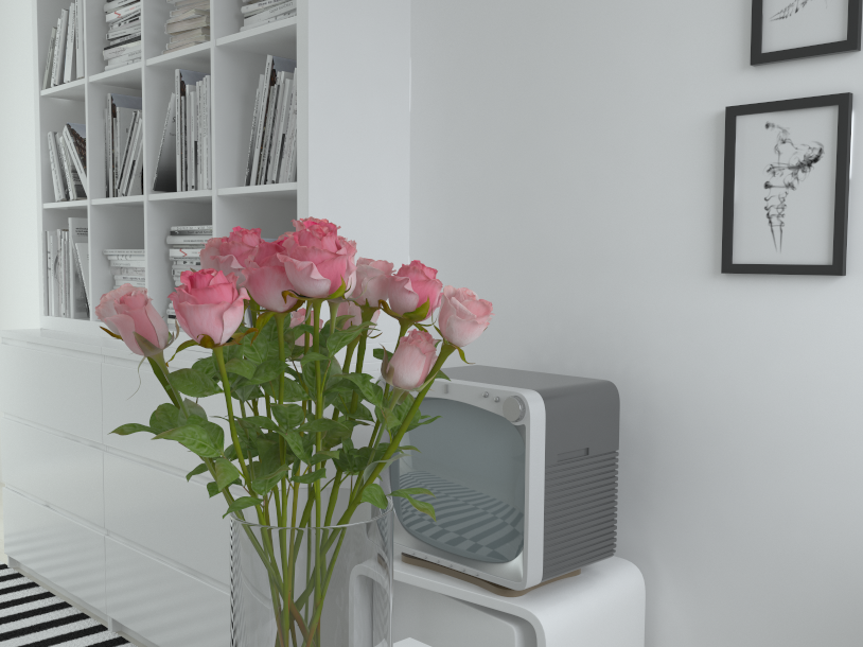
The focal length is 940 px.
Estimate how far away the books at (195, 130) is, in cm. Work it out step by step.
Edges: (192, 71), (193, 190)
True size ≈ 33.1 cm
Apparent size = √((193 − 192)² + (190 − 71)²) = 119 px
Distance = focal length × true size ÷ apparent size = 940 × 33.1 ÷ 119 = 261.5 cm
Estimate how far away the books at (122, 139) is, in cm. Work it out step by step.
Edges: (124, 95), (112, 197)
True size ≈ 32.8 cm
Apparent size = √((124 − 112)² + (197 − 95)²) = 103 px
Distance = focal length × true size ÷ apparent size = 940 × 32.8 ÷ 103 = 299.3 cm
